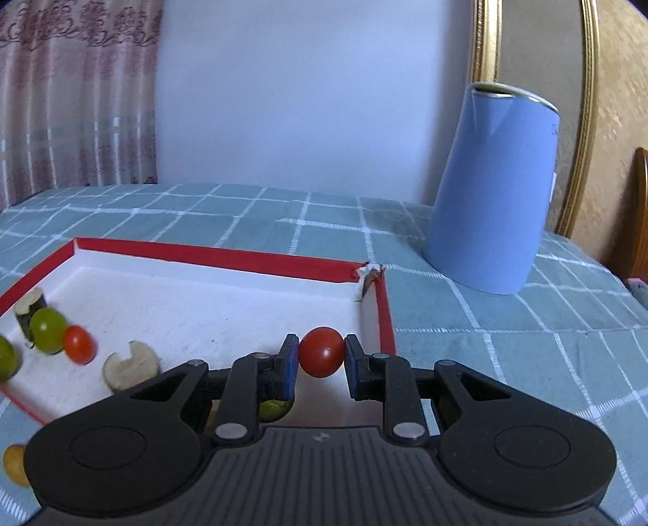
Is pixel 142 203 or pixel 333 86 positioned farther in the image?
pixel 333 86

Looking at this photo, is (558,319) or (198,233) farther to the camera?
(198,233)

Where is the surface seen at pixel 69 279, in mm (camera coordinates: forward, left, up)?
(240, 266, -12)

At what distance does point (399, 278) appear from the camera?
312mm

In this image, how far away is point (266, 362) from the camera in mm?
95

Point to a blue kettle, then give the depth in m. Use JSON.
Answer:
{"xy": [491, 189], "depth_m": 0.272}

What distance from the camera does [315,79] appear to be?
848 mm

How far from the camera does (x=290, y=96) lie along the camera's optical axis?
2.941ft

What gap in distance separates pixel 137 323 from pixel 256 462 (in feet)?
0.679

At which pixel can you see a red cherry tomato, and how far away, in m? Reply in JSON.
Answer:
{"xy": [321, 352], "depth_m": 0.123}

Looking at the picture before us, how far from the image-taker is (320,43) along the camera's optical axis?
784mm

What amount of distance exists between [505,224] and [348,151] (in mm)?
740

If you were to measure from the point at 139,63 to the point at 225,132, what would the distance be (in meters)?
0.584

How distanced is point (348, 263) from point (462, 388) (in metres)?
0.187

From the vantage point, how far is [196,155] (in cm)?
109.8

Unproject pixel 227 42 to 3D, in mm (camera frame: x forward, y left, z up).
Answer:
(851, 342, 836)

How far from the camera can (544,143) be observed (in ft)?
0.763

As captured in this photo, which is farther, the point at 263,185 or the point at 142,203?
the point at 263,185

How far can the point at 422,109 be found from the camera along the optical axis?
2.606 feet
